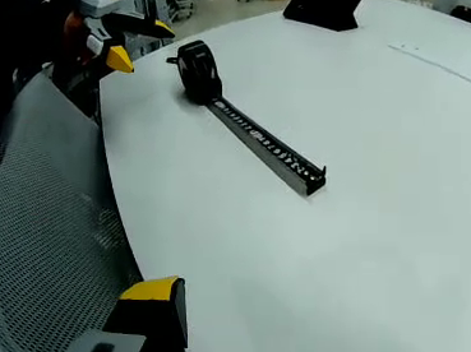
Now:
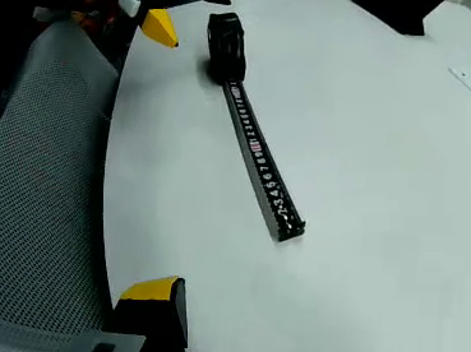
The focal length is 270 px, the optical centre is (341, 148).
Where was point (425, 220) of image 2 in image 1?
[418, 147]
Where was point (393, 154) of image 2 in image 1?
[371, 111]
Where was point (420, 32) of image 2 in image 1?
[354, 25]
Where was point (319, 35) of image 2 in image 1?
[271, 47]
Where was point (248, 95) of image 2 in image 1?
[231, 103]
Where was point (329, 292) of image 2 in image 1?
[368, 221]
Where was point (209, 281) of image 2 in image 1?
[257, 252]
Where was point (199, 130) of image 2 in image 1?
[198, 141]
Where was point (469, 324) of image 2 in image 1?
out of view
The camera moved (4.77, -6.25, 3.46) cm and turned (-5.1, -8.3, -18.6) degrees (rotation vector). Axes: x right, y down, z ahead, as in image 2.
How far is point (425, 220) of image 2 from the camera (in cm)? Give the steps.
Same point in image 1: (418, 147)
Lens distortion: too large to triangulate
Depth: about 25.2 cm
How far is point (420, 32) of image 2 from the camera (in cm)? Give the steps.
Same point in image 1: (354, 25)
Lens distortion: too large to triangulate
Depth: about 52.5 cm
